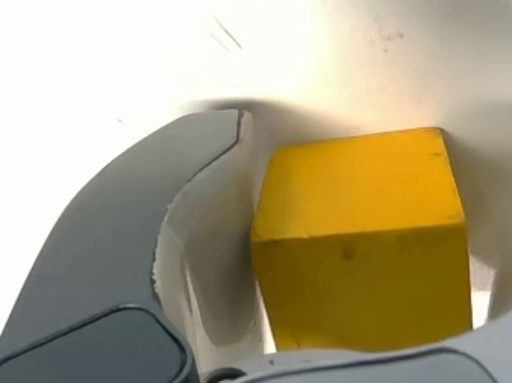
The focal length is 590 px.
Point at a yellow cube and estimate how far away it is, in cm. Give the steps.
Location: (364, 241)
Opposite edges: (251, 257), (467, 232)
Span in the image = sqrt((467 - 251)^2 + (257 - 232)^2) = 217 px
Actual span: about 3.8 cm
Depth = focal length * actual span / span in the image = 590 * 3.8 / 217 = 10.3 cm
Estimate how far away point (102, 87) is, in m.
0.140
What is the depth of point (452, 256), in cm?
10.4
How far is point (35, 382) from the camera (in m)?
0.068
